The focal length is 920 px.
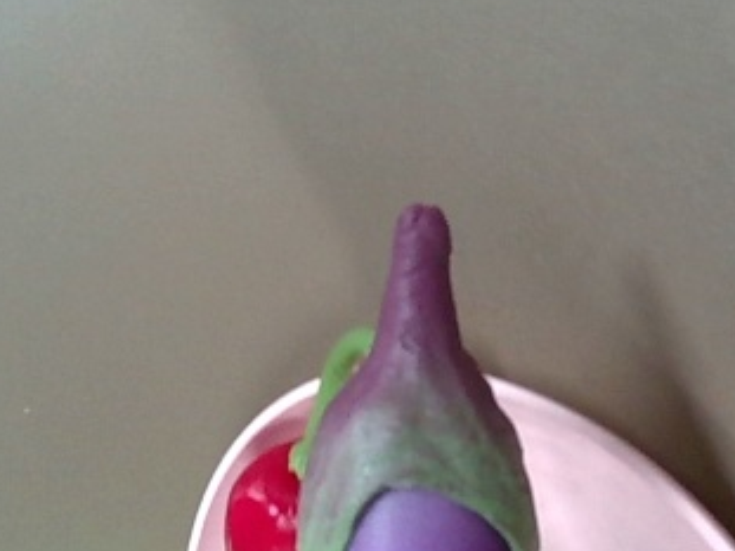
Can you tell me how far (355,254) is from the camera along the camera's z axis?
0.254m

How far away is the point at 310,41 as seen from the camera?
0.257 meters

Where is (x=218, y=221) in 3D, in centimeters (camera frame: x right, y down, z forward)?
(-4.5, -1.6, 29.0)

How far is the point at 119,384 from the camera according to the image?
1.097ft

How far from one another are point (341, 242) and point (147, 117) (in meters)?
0.089

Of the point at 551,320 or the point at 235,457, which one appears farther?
the point at 235,457

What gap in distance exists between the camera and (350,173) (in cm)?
25.2

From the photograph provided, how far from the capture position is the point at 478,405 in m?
0.143

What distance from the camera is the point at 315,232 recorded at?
0.264 m

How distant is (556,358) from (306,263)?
0.084 metres

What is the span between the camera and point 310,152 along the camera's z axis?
26.1cm

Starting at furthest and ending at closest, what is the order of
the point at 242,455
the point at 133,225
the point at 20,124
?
the point at 20,124
the point at 133,225
the point at 242,455

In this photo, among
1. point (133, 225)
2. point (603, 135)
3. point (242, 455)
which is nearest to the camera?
point (603, 135)

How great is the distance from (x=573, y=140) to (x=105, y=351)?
7.84 inches

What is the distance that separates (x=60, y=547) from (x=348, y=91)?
0.231m

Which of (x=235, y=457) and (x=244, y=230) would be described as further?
(x=244, y=230)

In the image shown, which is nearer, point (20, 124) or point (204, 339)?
point (204, 339)

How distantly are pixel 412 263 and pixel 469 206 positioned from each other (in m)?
0.080

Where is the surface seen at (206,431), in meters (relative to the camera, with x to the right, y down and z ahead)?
(-0.052, 0.051, 0.306)

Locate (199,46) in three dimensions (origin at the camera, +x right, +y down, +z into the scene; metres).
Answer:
(-0.049, -0.069, 0.286)

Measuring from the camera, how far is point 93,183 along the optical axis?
0.330 m

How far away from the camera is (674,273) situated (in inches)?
7.65

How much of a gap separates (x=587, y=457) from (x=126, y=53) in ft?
0.659
